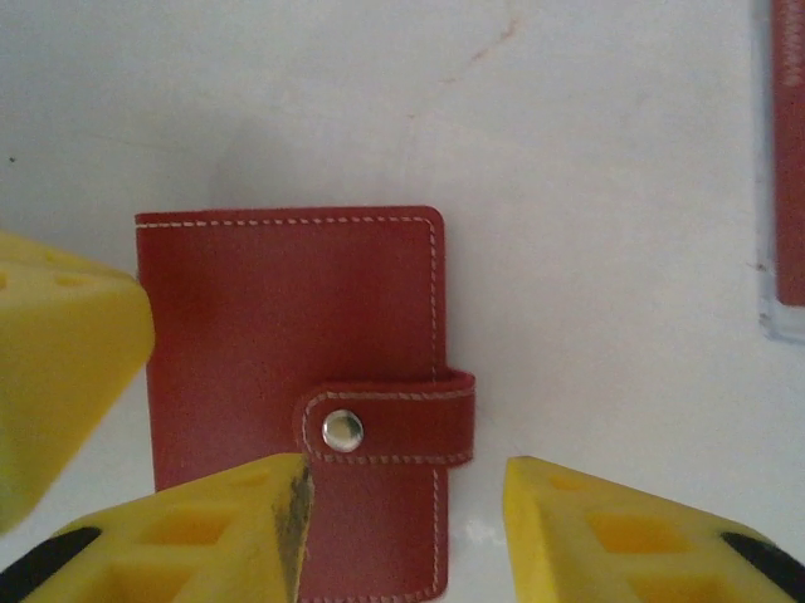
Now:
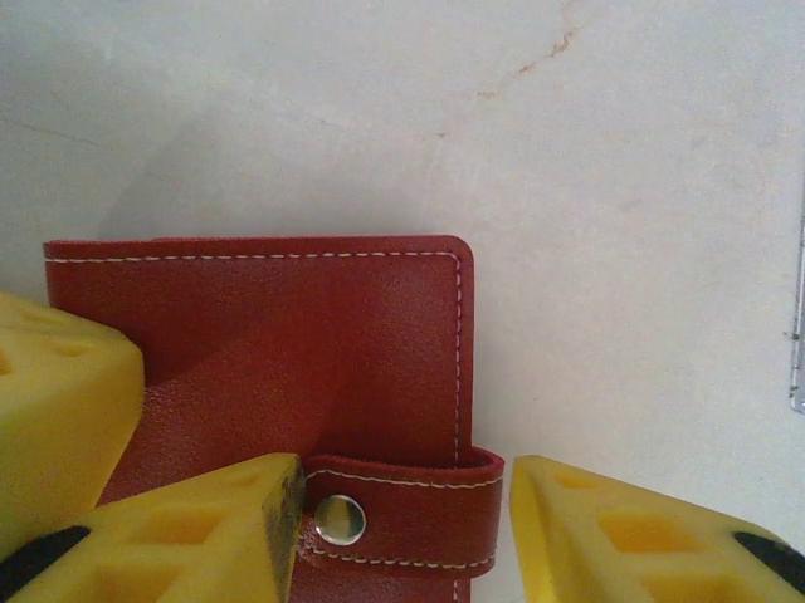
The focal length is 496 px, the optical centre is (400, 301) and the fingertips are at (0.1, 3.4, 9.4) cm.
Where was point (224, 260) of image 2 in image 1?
[254, 225]
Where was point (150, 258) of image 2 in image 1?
[201, 223]
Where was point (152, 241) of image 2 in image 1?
[203, 211]
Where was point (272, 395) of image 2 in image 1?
[288, 330]
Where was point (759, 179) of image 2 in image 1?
[704, 125]
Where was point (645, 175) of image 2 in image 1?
[595, 131]
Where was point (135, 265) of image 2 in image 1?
[189, 226]
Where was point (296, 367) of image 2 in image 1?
[307, 308]
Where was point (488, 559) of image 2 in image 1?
[464, 453]
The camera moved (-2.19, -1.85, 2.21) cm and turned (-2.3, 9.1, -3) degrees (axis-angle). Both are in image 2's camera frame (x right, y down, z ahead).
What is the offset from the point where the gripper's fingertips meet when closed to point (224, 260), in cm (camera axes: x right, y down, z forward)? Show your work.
In image 1: (254, 225)
Lens distortion: small
Without the rotation = (254, 225) rotated by (2.3, -9.1, 3) degrees = (167, 189)
Parallax in y = 189 - 260 = -71 px
Pixels from centre = 189 - 301 = -112 px
Depth = (focal length · move down - pixels from centre · move ahead) / parallax = (496 · (-1.85) - (-112) · 2.21) / (-71) = (-917.6 - (-247.52)) / (-71) = -670.08 / (-71) = 9.4 cm
Right of the camera = (x - centre x) · depth / focal length = (224 - 400) · 9.4 / 496 = -3.3 cm
Down from the camera = (y - centre y) · depth / focal length = (260 - 301) · 9.4 / 496 = -0.8 cm
From the fingertips = (right, down, depth) - fingertips = (-3.3, -0.8, 9.4) - (0.1, 3.4, 9.4) = (-3.4, -4.2, 0.0) cm
Is that point where the fingertips would close? no
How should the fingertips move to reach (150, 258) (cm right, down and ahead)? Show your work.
In image 1: (201, 223)
Lens distortion: small
Without the rotation = (201, 223) rotated by (2.3, -9.1, 3) degrees = (106, 182)
Parallax in y = 182 - 258 = -76 px
Pixels from centre = 182 - 301 = -119 px
Depth = (focal length · move down - pixels from centre · move ahead) / parallax = (496 · (-1.85) - (-119) · 2.21) / (-76) = (-917.6 - (-262.99)) / (-76) = -654.61 / (-76) = 8.6 cm
Right of the camera = (x - centre x) · depth / focal length = (150 - 400) · 8.6 / 496 = -4.3 cm
Down from the camera = (y - centre y) · depth / focal length = (258 - 301) · 8.6 / 496 = -0.7 cm
From the fingertips = (right, down, depth) - fingertips = (-4.3, -0.7, 8.6) - (0.1, 3.4, 9.4) = (-4.4, -4.1, -0.8) cm
Is that point where the fingertips would close? no
